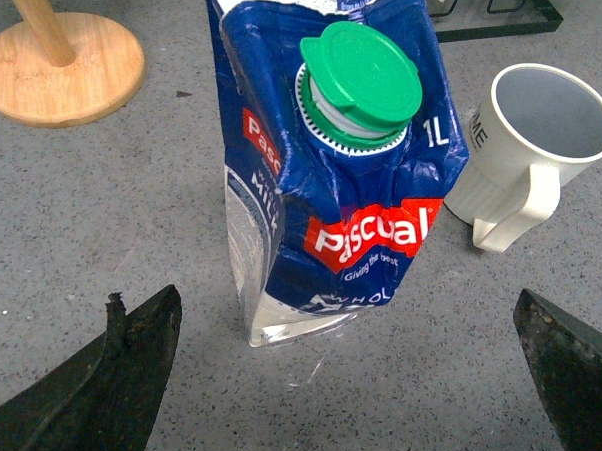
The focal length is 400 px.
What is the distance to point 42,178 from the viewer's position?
0.29 meters

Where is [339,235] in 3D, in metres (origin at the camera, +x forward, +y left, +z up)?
(0.103, -0.010, -0.003)

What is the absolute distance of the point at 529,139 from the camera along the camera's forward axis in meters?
0.30

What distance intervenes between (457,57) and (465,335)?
0.968 feet

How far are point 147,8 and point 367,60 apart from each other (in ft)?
1.29

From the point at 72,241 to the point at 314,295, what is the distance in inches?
8.40

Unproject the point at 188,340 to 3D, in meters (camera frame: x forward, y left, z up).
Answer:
(0.249, 0.070, -0.072)

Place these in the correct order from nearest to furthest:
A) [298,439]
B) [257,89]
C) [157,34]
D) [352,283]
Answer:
[257,89] → [352,283] → [298,439] → [157,34]

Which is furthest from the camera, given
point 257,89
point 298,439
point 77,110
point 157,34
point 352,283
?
point 157,34

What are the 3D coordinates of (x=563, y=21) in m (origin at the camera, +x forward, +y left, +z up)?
(0.470, -0.314, 0.244)

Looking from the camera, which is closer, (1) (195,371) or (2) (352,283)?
(2) (352,283)

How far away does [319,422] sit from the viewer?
0.765 ft

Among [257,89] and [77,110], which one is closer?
[257,89]

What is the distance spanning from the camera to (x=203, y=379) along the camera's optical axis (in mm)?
239

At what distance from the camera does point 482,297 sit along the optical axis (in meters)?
0.28

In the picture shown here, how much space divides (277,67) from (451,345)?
231 mm

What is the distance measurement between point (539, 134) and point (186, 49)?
0.32 metres

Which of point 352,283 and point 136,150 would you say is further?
point 136,150

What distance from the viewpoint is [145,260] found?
272mm

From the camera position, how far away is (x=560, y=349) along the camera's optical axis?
3.24 inches

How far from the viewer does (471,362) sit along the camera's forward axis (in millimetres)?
260

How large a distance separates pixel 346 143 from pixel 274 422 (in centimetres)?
19.0

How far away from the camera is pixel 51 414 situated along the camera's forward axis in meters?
0.06
